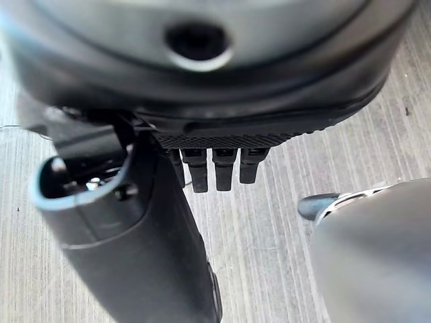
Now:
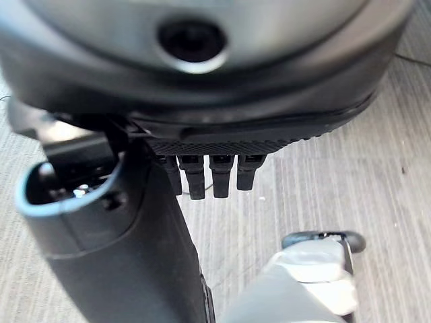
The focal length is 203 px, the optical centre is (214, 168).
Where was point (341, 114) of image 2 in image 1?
on the gripper
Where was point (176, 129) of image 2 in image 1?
on the gripper
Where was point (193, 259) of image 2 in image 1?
on the gripper
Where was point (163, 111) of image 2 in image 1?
on the gripper
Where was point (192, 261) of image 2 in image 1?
on the gripper
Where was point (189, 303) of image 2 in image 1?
on the gripper
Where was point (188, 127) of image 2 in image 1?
on the gripper
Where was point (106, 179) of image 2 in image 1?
moved
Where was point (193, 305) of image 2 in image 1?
on the gripper
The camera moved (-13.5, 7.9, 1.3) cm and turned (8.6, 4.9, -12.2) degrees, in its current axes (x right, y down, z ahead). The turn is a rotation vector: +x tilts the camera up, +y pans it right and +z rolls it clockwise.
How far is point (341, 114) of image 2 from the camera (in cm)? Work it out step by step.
Same point in image 1: it moves with the camera, so can't triangulate
Depth: about 5.9 cm
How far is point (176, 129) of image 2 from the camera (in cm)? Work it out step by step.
Same point in image 1: it moves with the camera, so can't triangulate
Depth: about 5.5 cm
